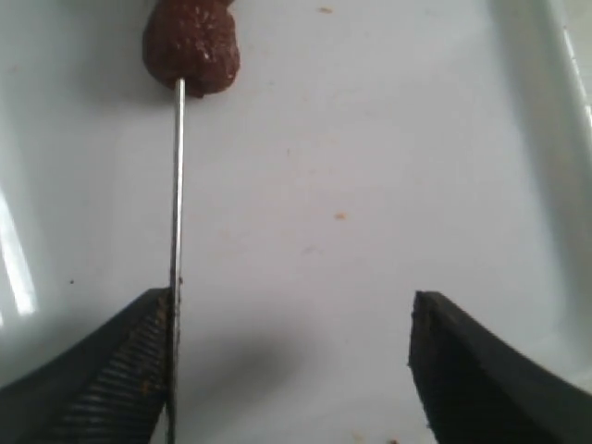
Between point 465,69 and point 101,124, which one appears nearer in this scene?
point 101,124

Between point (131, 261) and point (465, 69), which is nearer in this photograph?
point (131, 261)

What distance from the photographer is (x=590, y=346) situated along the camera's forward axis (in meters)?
0.155

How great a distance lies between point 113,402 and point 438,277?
4.15 inches

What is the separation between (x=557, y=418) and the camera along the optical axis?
0.065 metres

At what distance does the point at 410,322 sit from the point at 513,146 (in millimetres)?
69

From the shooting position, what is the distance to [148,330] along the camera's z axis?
9.8 centimetres

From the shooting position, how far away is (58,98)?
13.3 centimetres

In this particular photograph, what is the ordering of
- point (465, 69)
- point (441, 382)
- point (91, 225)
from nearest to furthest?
point (441, 382), point (91, 225), point (465, 69)

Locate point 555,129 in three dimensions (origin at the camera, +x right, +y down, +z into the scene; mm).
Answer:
(89, -25, 157)

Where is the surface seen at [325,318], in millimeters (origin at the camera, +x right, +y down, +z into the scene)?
(10, 37, 143)

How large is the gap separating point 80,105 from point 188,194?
0.040 metres

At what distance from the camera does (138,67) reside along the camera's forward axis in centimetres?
13.7

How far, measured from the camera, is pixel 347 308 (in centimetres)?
14.4

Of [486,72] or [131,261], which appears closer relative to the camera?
[131,261]

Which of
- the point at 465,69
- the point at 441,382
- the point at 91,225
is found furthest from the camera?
the point at 465,69

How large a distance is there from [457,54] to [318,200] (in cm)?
6.9

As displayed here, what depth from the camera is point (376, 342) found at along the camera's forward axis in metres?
0.145

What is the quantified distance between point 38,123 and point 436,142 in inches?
4.81

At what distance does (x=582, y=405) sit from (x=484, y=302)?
8.5cm

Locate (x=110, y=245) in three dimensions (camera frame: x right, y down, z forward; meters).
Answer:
(-0.053, 0.013, 0.133)

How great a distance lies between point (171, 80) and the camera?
124mm

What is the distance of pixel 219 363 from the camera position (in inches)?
5.39
